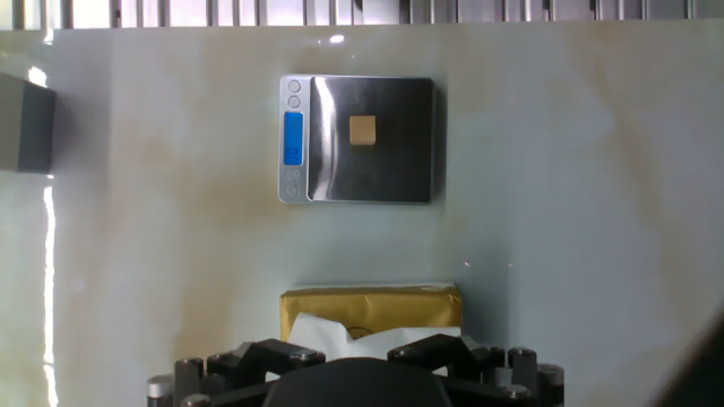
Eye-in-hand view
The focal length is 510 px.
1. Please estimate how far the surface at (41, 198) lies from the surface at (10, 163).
52 millimetres
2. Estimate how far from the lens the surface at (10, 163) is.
367 millimetres
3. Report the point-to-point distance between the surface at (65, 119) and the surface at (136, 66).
71 millimetres
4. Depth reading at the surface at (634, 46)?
424 millimetres
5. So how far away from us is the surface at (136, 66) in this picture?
415 millimetres
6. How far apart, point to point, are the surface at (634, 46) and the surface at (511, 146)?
130 millimetres
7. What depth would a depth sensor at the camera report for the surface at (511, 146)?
421 millimetres
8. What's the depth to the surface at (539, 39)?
422 millimetres
